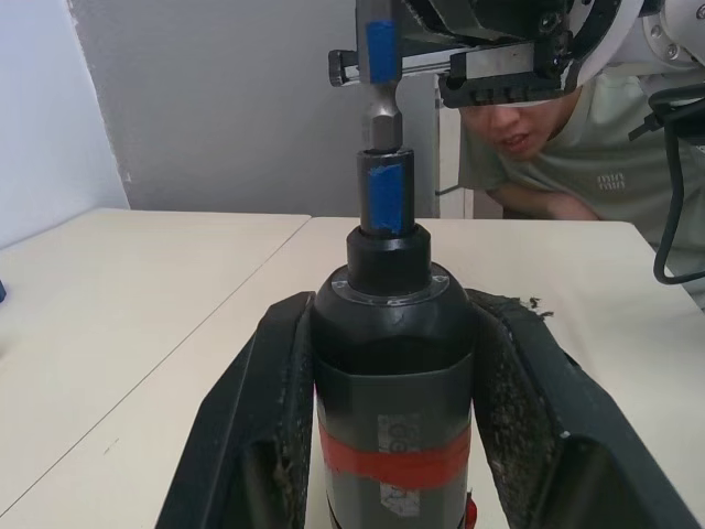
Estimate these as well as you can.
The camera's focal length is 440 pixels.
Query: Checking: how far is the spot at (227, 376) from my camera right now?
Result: 2.7 inches.
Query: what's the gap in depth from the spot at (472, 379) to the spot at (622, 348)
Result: 8.0 inches.
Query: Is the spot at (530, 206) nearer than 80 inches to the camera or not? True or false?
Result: True.
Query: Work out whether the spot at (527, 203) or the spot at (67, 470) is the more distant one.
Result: The spot at (527, 203).
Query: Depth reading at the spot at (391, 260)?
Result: 3.1 inches.
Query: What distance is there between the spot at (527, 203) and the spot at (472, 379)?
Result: 34.9 inches.
